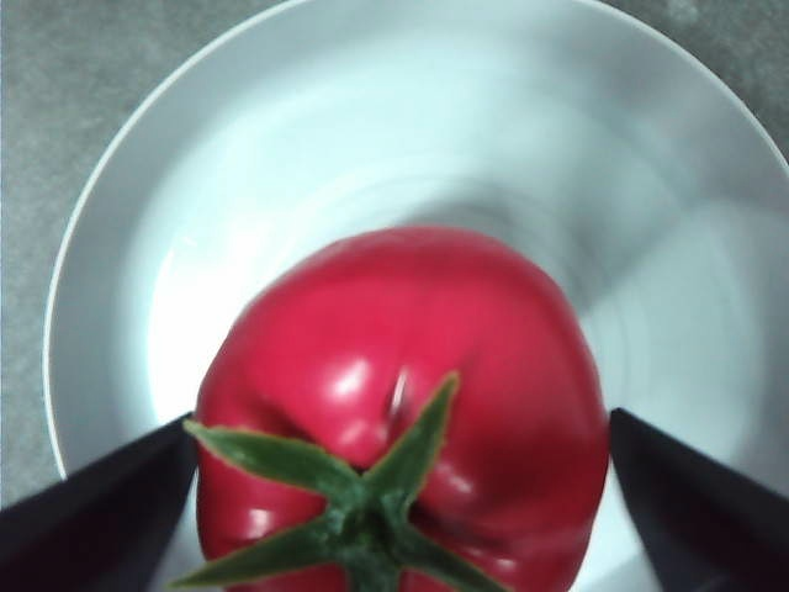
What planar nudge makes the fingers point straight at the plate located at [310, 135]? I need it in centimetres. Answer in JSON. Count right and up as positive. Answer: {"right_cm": -2.5, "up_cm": 5.9}
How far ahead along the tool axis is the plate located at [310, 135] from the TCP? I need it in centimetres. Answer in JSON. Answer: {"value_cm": 4.1}
